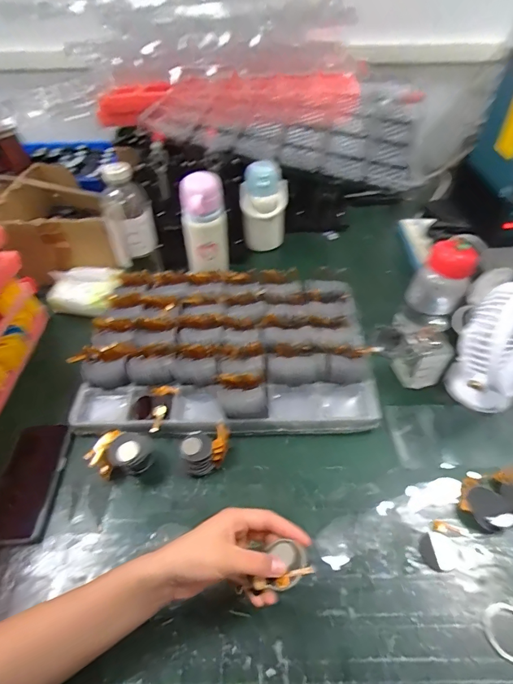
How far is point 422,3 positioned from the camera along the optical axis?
115.7 centimetres

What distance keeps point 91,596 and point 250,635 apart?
0.562ft

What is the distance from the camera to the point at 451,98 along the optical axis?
94.8 centimetres

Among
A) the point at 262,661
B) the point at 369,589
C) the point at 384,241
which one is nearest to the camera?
the point at 262,661

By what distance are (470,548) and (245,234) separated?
67.4 centimetres

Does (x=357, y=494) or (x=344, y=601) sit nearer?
(x=344, y=601)

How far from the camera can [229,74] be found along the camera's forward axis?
67.3 centimetres

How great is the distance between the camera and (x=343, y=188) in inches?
35.72

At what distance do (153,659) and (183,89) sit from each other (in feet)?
2.724

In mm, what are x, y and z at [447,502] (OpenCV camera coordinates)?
(244, 205, 481)

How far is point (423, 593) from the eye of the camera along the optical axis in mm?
419

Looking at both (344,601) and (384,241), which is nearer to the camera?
(344,601)

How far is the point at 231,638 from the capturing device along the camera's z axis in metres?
0.394

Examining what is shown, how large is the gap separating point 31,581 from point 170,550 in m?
0.211

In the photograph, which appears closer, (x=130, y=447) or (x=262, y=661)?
(x=262, y=661)

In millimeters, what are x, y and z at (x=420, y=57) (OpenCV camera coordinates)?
(377, -654, 865)

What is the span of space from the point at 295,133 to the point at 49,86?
90.1 cm

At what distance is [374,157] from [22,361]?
67.9 centimetres

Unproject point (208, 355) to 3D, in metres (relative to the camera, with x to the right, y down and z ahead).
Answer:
(-0.076, 0.022, 0.592)

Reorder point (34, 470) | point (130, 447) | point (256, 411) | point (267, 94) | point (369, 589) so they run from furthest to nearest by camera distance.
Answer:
point (267, 94), point (34, 470), point (256, 411), point (130, 447), point (369, 589)

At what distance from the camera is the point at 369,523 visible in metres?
0.465

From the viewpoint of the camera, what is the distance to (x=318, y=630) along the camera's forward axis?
40.0cm

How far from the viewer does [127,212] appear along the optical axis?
2.303 ft
